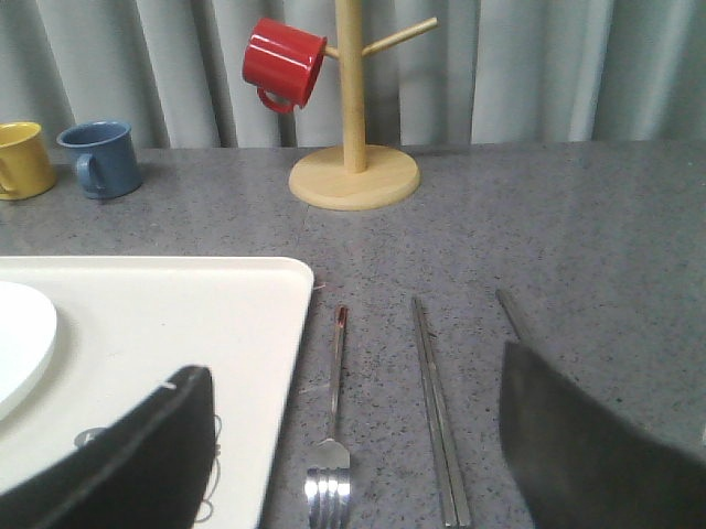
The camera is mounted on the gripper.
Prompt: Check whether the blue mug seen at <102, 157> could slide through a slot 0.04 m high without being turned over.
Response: No.

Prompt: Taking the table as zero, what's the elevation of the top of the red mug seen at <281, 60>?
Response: Roughly 0.164 m.

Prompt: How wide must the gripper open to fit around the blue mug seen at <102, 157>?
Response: Roughly 0.067 m.

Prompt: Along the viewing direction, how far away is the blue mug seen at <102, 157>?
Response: Roughly 0.587 m.

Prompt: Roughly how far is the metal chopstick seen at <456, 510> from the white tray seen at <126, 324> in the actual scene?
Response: Roughly 0.276 m.

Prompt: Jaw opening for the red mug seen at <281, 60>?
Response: Roughly 0.072 m.

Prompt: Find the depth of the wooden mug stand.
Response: Roughly 0.607 m.

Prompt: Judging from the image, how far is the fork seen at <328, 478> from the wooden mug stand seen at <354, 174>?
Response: Roughly 0.371 m.

